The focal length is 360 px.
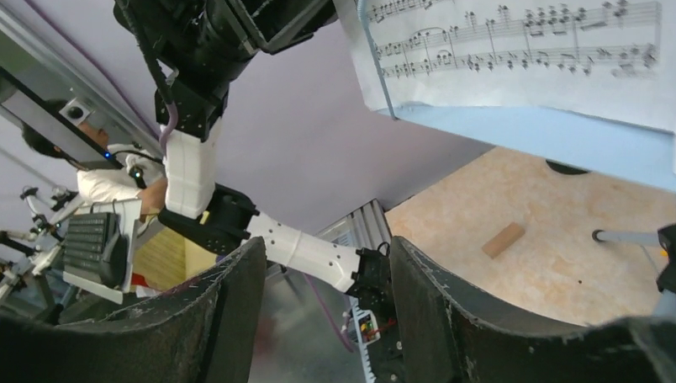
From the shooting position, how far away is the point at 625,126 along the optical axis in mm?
159

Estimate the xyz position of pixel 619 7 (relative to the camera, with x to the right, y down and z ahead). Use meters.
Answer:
(0.105, -0.069, 0.135)

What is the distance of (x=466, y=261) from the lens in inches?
26.65

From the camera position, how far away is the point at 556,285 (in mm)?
560

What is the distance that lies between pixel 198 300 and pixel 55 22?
30.93 inches

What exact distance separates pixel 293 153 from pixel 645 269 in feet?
2.127

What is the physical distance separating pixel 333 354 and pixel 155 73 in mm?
586

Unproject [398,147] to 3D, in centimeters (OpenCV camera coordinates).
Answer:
(14.1, -10.3, 85.6)

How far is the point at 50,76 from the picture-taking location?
0.670 meters

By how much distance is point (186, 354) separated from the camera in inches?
2.69

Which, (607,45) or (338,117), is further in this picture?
(338,117)

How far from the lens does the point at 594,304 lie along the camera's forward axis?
51.5 cm

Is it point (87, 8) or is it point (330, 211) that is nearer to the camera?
point (87, 8)

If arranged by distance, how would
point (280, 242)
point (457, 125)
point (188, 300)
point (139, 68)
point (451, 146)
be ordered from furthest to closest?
point (451, 146) → point (139, 68) → point (280, 242) → point (457, 125) → point (188, 300)

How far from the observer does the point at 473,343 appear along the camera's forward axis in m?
0.062

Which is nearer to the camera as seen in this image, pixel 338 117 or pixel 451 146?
pixel 338 117

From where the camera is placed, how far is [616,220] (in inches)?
22.42

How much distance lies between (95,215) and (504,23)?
831 millimetres

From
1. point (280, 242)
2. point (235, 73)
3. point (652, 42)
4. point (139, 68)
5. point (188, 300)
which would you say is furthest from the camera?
point (139, 68)

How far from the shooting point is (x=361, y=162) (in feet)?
2.835

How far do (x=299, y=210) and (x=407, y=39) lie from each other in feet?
2.311

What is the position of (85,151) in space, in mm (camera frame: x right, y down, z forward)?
(-442, -71, 629)

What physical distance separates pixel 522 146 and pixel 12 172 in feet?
12.725
